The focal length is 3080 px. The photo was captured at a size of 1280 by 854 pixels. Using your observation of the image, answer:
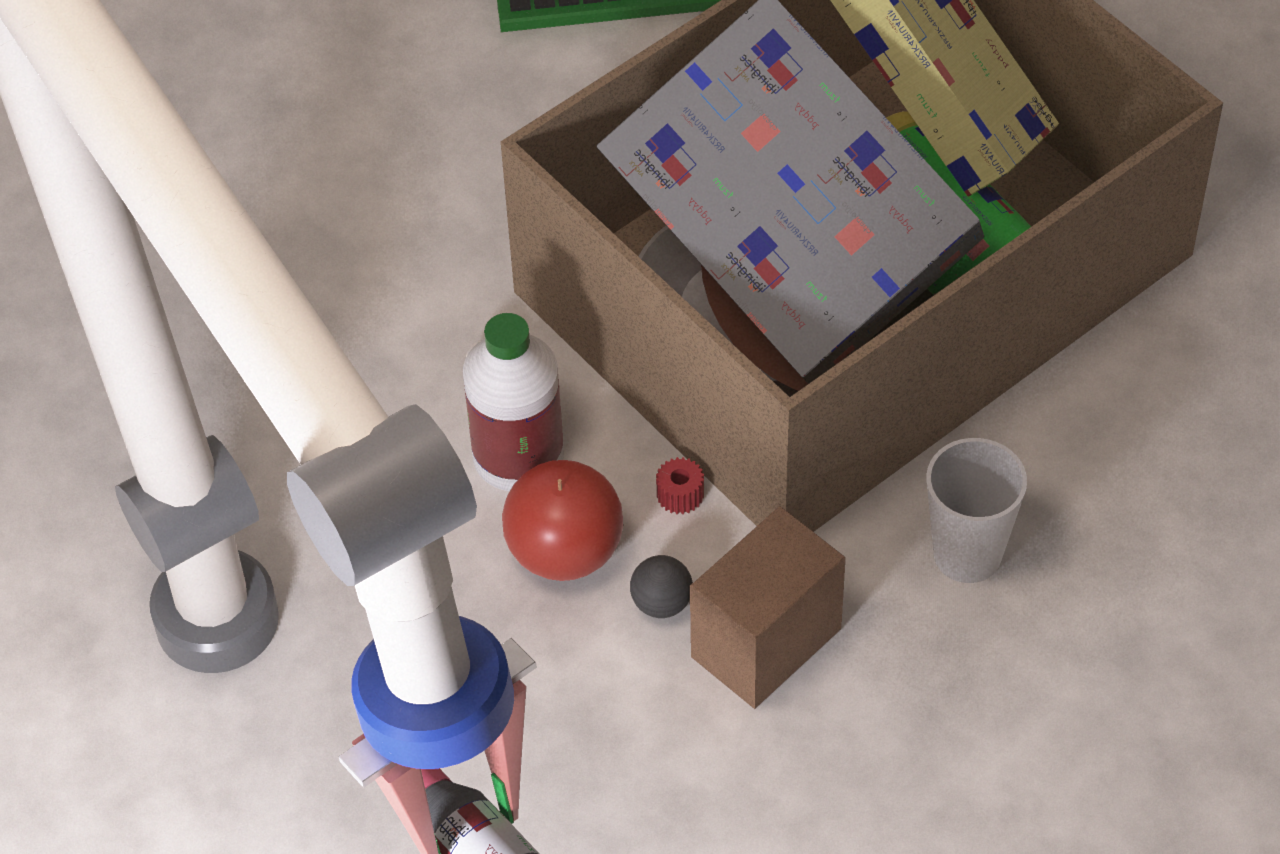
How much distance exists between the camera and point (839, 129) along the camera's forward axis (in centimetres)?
207.1

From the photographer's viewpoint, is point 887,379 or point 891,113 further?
point 891,113

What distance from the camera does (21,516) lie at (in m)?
2.154

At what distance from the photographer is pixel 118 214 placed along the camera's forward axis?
5.857 feet

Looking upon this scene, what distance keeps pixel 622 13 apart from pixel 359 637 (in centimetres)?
58.8

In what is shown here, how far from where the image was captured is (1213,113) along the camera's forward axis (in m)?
2.126

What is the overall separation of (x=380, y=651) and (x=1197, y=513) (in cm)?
76.9

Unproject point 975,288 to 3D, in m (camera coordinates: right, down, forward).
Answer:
(0.224, -0.092, 2.052)

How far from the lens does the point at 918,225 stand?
2054 mm

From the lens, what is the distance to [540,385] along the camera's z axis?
2077mm

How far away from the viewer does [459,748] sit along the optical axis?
1591 millimetres

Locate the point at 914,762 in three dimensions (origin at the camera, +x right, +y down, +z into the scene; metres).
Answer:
(0.181, 0.221, 2.026)

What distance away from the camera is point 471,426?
212.3cm

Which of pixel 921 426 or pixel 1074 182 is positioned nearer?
pixel 921 426

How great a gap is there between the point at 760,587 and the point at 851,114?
12.96 inches

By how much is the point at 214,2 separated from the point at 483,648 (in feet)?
3.182
